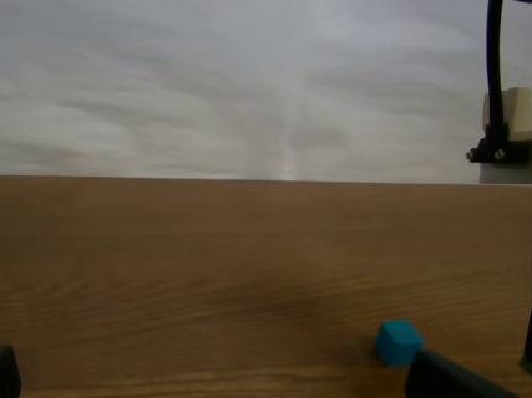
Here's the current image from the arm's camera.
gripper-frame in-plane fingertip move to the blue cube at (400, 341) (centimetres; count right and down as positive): [14.6, 15.9]
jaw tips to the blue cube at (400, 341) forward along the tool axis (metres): 0.192
